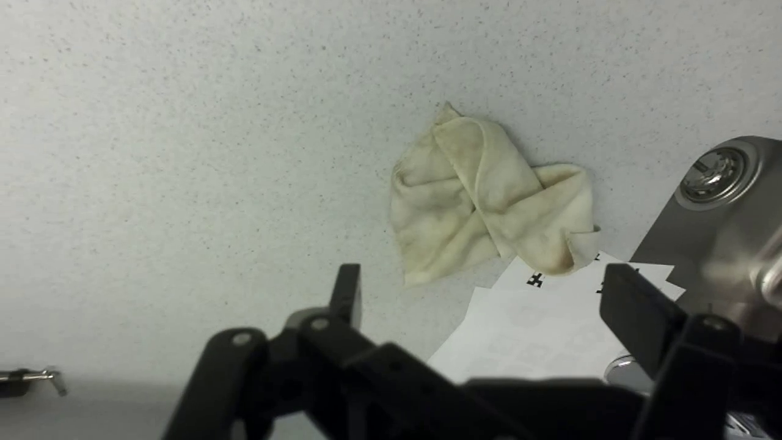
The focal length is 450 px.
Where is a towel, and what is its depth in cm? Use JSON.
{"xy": [491, 198], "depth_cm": 40.6}
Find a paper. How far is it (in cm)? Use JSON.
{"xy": [537, 333], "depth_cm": 54.9}
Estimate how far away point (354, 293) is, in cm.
13.5
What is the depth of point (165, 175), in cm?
39.5
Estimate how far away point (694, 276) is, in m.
0.645
